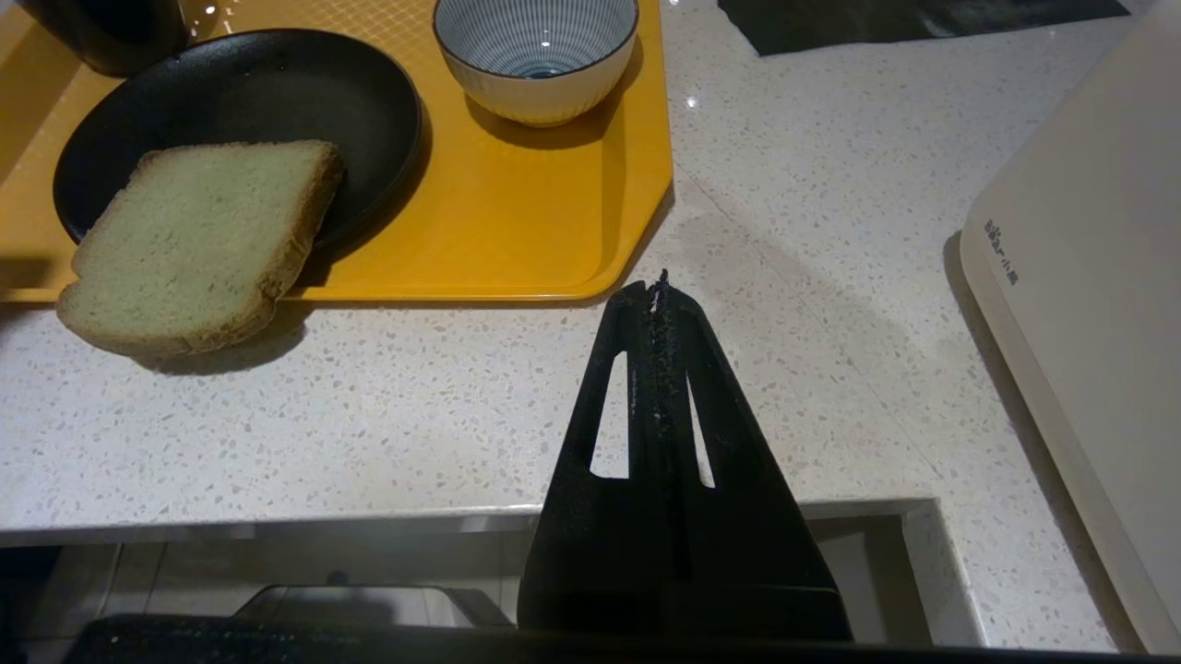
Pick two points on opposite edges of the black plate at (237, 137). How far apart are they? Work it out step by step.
True span ≈ 20.0 cm
Edges: (76, 129), (422, 148)
Span in the image = √((422 - 76)² + (148 - 129)²) = 347 px
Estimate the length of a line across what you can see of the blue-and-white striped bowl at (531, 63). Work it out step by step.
True span ≈ 9.4 cm
Edges: (447, 63), (628, 63)
Span in the image = 628 - 447 = 181 px
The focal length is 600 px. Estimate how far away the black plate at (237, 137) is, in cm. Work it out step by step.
Distance = focal length · true span / span in the image = 600 · 20.0 / 347 = 34.6 cm
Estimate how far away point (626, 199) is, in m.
0.29
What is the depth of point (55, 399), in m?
0.27
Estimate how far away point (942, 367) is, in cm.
27.1
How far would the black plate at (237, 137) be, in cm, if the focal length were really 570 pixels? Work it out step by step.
Distance = focal length · true span / span in the image = 570 · 20.0 / 347 = 32.9 cm
